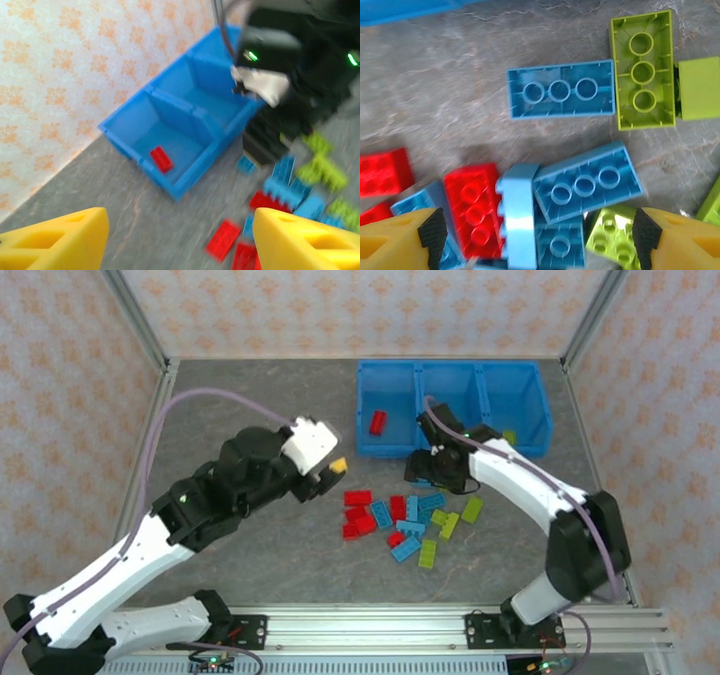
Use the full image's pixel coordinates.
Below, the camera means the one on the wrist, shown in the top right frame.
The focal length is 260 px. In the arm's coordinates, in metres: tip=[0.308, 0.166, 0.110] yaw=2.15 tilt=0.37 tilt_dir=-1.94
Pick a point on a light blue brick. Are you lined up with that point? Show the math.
Light blue brick: pixel (520, 217)
Going straight down, the gripper lands at: (565, 156)
Gap right in the picture ≈ -0.026 m
Gap up in the picture ≈ -0.036 m
Picture right, in the arm's axes = (cos(yaw), sin(yaw)) = (cos(2.15), sin(2.15)) = (-0.547, 0.837)
Picture up, in the arm's axes = (-sin(yaw), cos(yaw)) = (-0.837, -0.547)
Move = gap right · picture right + gap up · picture up = -0.026 · (-0.547, 0.837) + (-0.036) · (-0.837, -0.547) = (0.044, -0.002) m
Target = tip + move = (0.308, 0.166) + (0.044, -0.002) = (0.352, 0.164) m
Length of the move = √(0.044² + (-0.002)²) = 0.044 m
Lined up (within 0.02 m)? 0.044 ≥ 0.02, so no
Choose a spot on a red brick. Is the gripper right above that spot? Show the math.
Red brick: pixel (474, 210)
Going straight down, the gripper lands at: (565, 156)
Gap right in the picture ≈ -0.063 m
Gap up in the picture ≈ -0.042 m
Picture right, in the arm's axes = (cos(yaw), sin(yaw)) = (cos(2.15), sin(2.15)) = (-0.547, 0.837)
Picture up, in the arm's axes = (-sin(yaw), cos(yaw)) = (-0.837, -0.547)
Move = gap right · picture right + gap up · picture up = -0.063 · (-0.547, 0.837) + (-0.042) · (-0.837, -0.547) = (0.070, -0.030) m
Target = tip + move = (0.308, 0.166) + (0.070, -0.030) = (0.378, 0.136) m
Length of the move = √(0.070² + (-0.030)²) = 0.076 m
Lined up (within 0.02 m)? 0.076 ≥ 0.02, so no
